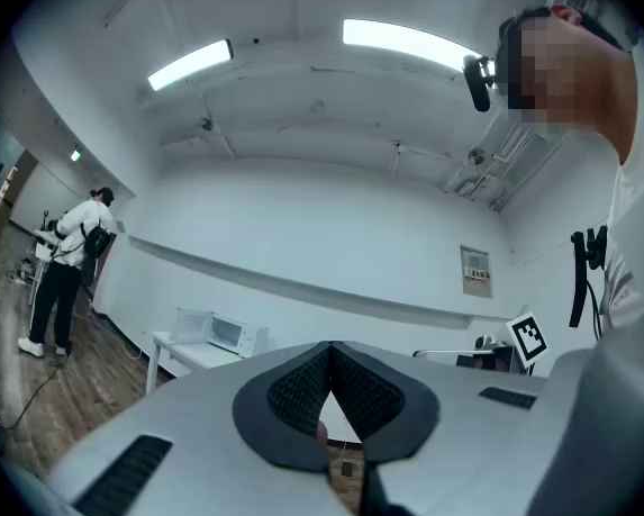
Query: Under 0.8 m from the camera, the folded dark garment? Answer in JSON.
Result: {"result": null}
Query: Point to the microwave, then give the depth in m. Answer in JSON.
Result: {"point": [223, 332], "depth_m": 1.42}
